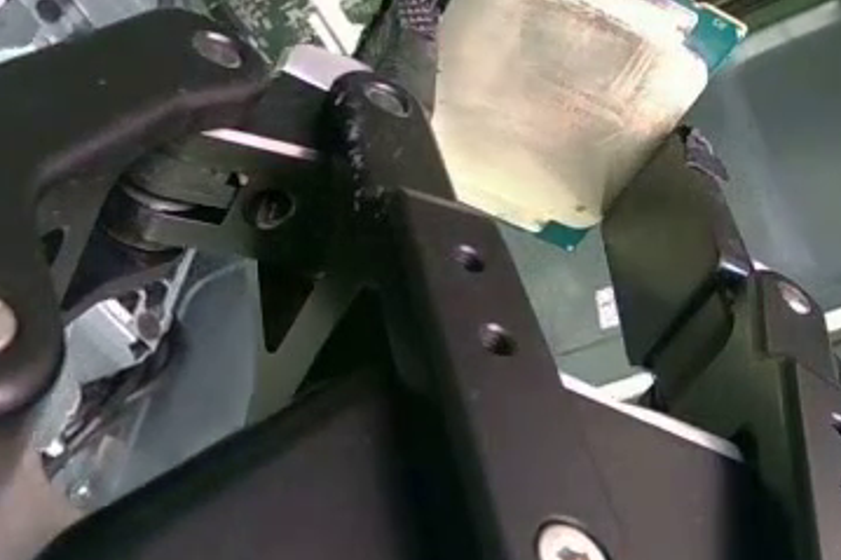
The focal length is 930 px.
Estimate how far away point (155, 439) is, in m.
0.334
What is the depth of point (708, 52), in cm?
14.4
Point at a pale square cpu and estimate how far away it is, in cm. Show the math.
Pixel: (565, 90)
Opposite edges: (439, 23), (660, 141)
Size in the image = √((660 − 439)² + (141 − 23)²) = 251 px
Actual size ≈ 4.1 cm
Depth = focal length × actual size / size in the image = 930 × 4.1 / 251 = 15.2 cm
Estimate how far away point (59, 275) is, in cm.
8.8
